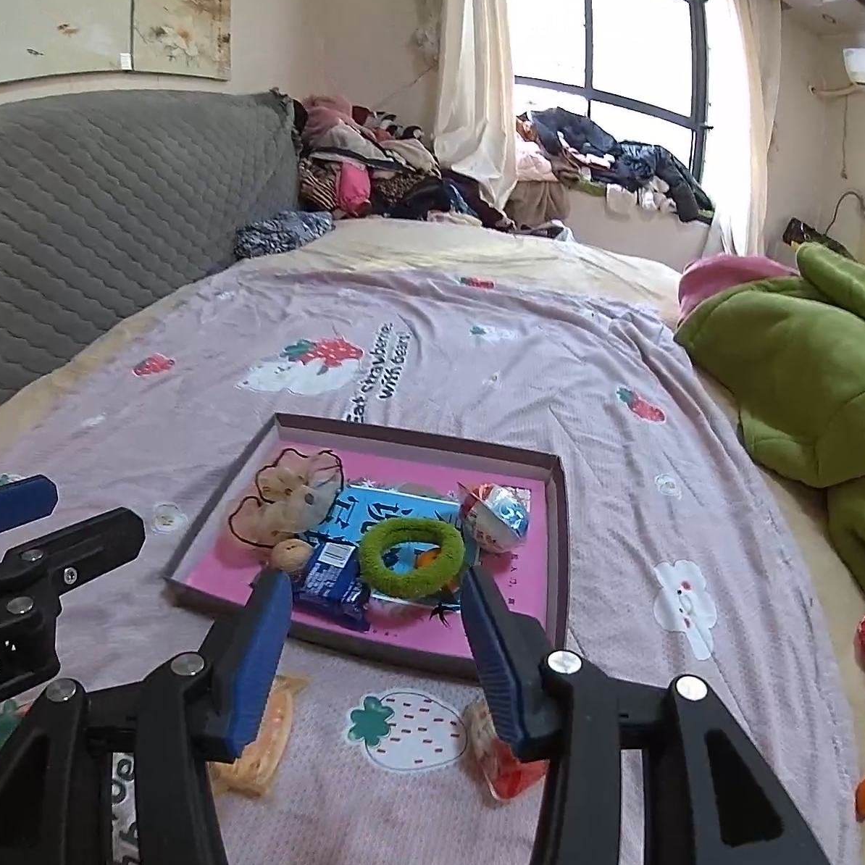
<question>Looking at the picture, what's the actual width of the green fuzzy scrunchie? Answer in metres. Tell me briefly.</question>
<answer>Something like 0.073 m.</answer>
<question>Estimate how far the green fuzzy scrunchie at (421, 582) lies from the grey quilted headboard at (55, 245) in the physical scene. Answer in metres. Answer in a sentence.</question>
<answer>They're about 0.895 m apart.</answer>
